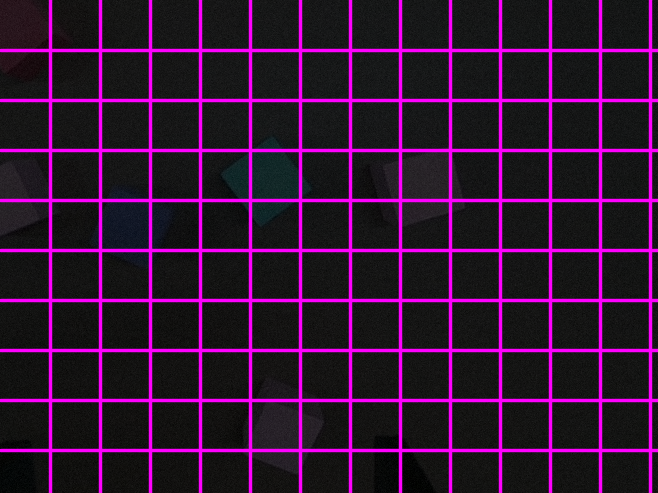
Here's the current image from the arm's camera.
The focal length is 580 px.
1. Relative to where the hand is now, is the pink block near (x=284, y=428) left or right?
right
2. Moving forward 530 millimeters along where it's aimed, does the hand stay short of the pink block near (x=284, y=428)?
No
